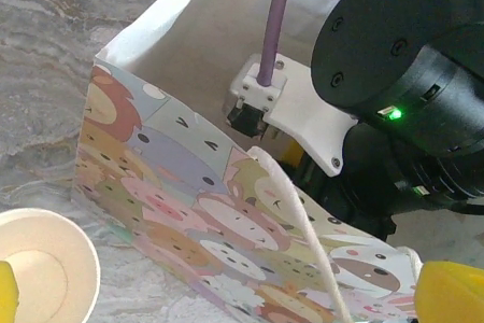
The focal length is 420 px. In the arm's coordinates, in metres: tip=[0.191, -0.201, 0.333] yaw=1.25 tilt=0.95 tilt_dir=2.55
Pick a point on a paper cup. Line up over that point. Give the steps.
Paper cup: at (50, 254)
Going straight down, the gripper lands at: (87, 319)
Gap right in the picture ≈ -0.039 m
Gap up in the picture ≈ 0.048 m
Picture right, in the arm's axes = (cos(yaw), sin(yaw)) = (cos(1.25), sin(1.25)) = (0.315, 0.949)
Picture up, in the arm's axes = (-sin(yaw), cos(yaw)) = (-0.949, 0.315)
Move = gap right * picture right + gap up * picture up = -0.039 * (0.315, 0.949) + 0.048 * (-0.949, 0.315) = (-0.058, -0.022) m
Goal = tip + move = (0.191, -0.201) + (-0.058, -0.022) = (0.133, -0.223) m
Length of the move = sqrt((-0.058)^2 + (-0.022)^2) = 0.062 m
Lined up to begin with (within 0.02 m)? 0.062 >= 0.02, so no
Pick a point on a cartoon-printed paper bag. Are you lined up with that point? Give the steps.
Cartoon-printed paper bag: at (172, 174)
Going straight down, the gripper lands at: (87, 319)
Gap right in the picture ≈ 0.019 m
Gap up in the picture ≈ 0.066 m
Picture right, in the arm's axes = (cos(yaw), sin(yaw)) = (cos(1.25), sin(1.25)) = (0.315, 0.949)
Picture up, in the arm's axes = (-sin(yaw), cos(yaw)) = (-0.949, 0.315)
Move = gap right * picture right + gap up * picture up = 0.019 * (0.315, 0.949) + 0.066 * (-0.949, 0.315) = (-0.057, 0.039) m
Goal = tip + move = (0.191, -0.201) + (-0.057, 0.039) = (0.134, -0.162) m
Length of the move = sqrt((-0.057)^2 + 0.039^2) = 0.069 m
Lined up (within 0.02 m)? 0.069 >= 0.02, so no
